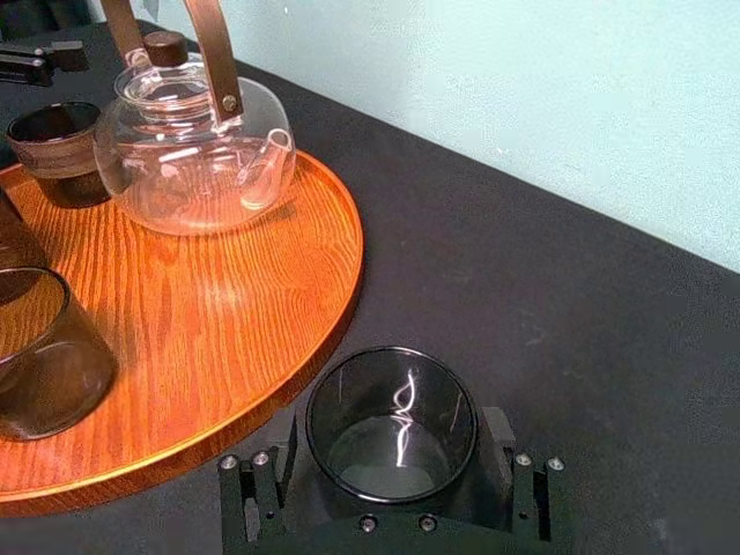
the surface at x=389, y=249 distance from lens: 0.328 metres
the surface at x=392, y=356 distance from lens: 0.199 metres
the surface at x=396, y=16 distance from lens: 0.404 metres
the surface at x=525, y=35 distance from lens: 0.334 metres
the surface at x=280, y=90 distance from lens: 0.532 metres
